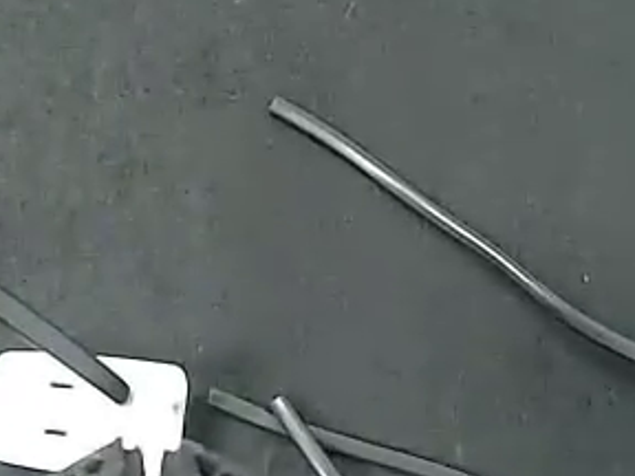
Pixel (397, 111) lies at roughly 29.3 centimetres from the camera.
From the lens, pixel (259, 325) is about 27.1 centimetres away.
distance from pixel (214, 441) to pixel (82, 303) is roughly 5.2 centimetres
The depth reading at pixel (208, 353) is 26.7 centimetres.
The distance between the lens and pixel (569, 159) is 29.4 centimetres.
